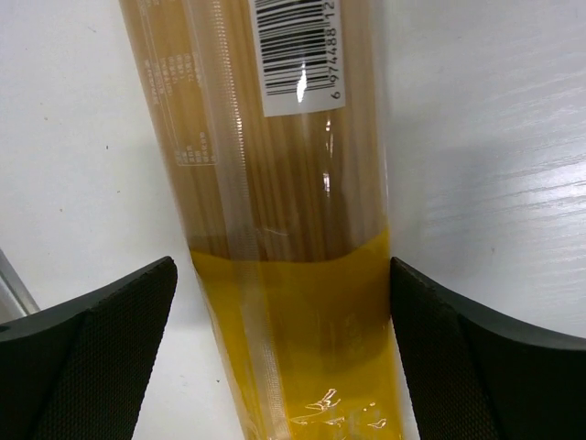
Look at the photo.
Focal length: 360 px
I'd like the distance from the camera to the point at column 472, row 55. Report lengths in mm.
about 116mm
From this vantage point, how far off is the point at column 473, row 297? Report lengths in mm.
about 152mm
What distance is the point at column 77, row 214 from the camera at? Report lengths in mm.
about 159mm
Give me the range from the camera to the point at column 518, row 124. Report lengths in mm.
about 123mm
Depth comparison between the point at column 97, row 99 and the point at column 101, row 372: which is farther?
the point at column 97, row 99
